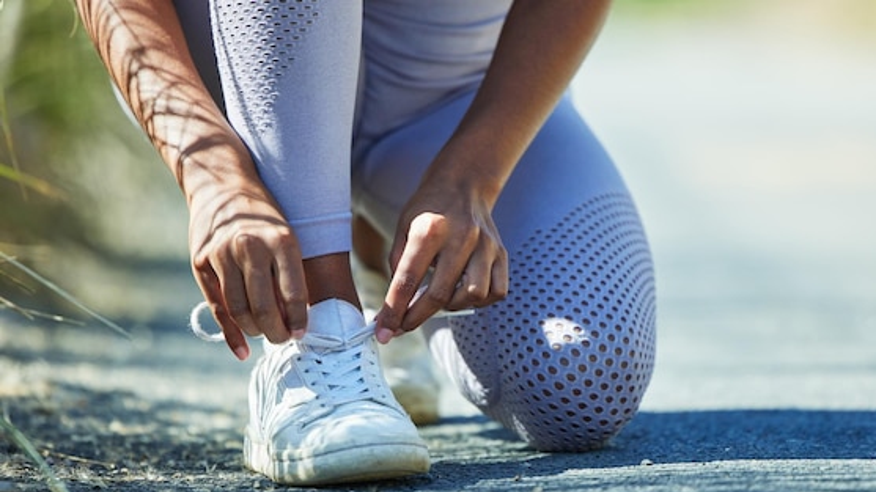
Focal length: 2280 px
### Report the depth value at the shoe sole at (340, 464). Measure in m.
1.50 meters

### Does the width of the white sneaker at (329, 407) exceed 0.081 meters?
Yes

